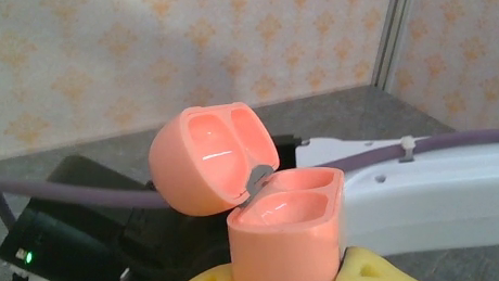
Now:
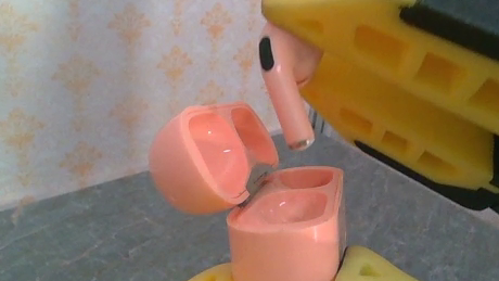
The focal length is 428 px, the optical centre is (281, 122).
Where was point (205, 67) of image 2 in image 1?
[291, 31]
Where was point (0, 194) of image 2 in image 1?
[147, 118]
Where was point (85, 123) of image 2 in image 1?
[203, 70]
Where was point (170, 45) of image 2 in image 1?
[266, 12]
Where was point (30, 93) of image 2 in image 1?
[170, 46]
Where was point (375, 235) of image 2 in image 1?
hidden
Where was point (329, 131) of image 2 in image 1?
[389, 89]
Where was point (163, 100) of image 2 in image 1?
[258, 55]
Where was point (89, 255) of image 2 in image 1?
hidden
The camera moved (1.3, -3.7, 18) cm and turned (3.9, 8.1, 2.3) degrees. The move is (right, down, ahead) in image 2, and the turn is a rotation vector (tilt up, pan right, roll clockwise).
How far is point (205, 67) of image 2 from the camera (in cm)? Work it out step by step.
In image 1: (291, 31)
Lens distortion: small
With the camera's turn undone = (291, 31) rotated by (-3.9, -8.1, -2.3) degrees = (227, 61)
Shift in x = 227 - 205 = 22 px
Pixels from centre = 227 - 281 = -54 px
Depth = (focal length · move right - pixels from centre · move ahead) / shift = (428 · 1.3 - (-54) · 18) / 22 = (556.4 - (-972)) / 22 = 1528.4 / 22 = 69.5 cm
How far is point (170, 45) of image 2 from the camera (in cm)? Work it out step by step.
In image 1: (266, 12)
Lens distortion: small
With the camera's turn undone = (266, 12) rotated by (-3.9, -8.1, -2.3) degrees = (202, 43)
Shift in x = 202 - 170 = 32 px
Pixels from centre = 202 - 281 = -79 px
Depth = (focal length · move right - pixels from centre · move ahead) / shift = (428 · 1.3 - (-79) · 18) / 32 = (556.4 - (-1422)) / 32 = 1978.4 / 32 = 61.8 cm
